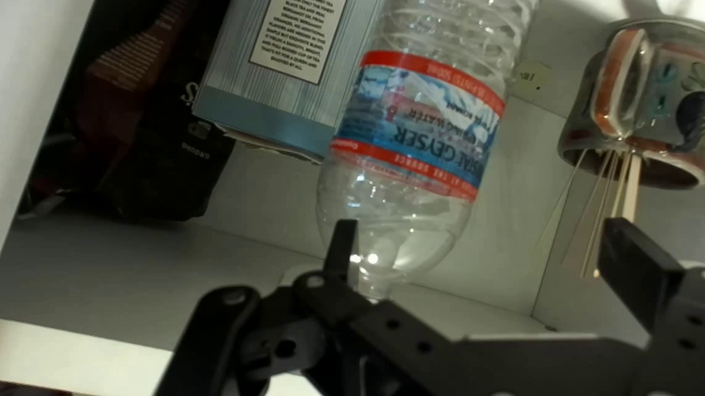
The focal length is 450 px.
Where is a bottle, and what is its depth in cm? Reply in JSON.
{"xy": [425, 119], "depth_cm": 15.8}
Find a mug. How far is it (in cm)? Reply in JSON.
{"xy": [690, 93], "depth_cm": 23.0}
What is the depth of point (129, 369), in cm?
15.0
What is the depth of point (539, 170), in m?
0.46
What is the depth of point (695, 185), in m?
0.25
